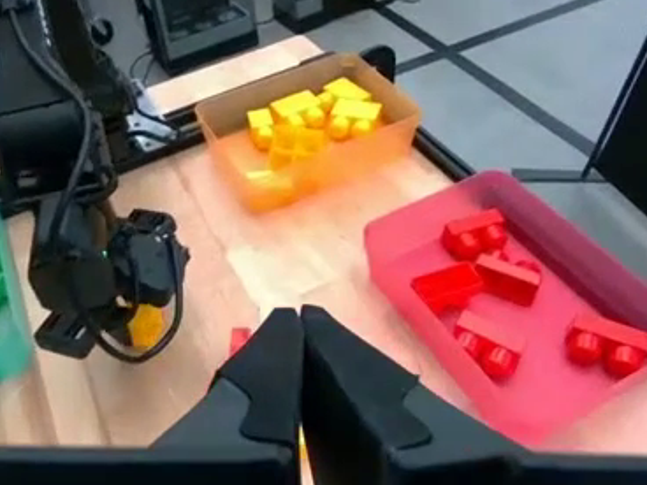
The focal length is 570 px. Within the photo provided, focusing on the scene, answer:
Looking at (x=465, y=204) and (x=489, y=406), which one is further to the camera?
(x=465, y=204)

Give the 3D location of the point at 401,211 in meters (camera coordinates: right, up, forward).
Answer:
(0.080, 0.033, 0.617)

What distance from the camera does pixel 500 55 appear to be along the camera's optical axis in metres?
2.438

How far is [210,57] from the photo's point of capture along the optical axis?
2510 mm

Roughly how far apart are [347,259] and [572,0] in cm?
257.5

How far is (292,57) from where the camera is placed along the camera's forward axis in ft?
3.114

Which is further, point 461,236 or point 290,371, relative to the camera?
point 461,236

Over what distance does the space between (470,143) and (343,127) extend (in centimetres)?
139.1

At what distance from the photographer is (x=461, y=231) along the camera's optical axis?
63.9cm

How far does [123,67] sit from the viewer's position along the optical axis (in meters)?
2.465

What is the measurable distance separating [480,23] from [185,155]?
2.191 metres

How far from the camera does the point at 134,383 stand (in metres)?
0.559

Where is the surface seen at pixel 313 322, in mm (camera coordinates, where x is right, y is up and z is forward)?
(-2, -13, 97)

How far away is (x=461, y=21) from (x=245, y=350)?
2808 mm

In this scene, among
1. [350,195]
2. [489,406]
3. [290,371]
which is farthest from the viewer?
[350,195]

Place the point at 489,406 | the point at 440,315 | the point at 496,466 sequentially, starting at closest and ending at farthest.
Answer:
the point at 496,466 < the point at 489,406 < the point at 440,315

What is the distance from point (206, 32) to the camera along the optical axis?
243.9 cm

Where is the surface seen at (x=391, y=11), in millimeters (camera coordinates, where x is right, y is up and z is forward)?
(311, 1093, 2723)

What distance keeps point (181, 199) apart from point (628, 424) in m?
0.537

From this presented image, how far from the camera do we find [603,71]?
2.324 meters

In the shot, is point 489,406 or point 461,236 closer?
point 489,406

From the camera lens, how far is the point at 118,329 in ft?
1.662

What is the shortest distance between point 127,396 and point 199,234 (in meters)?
0.221
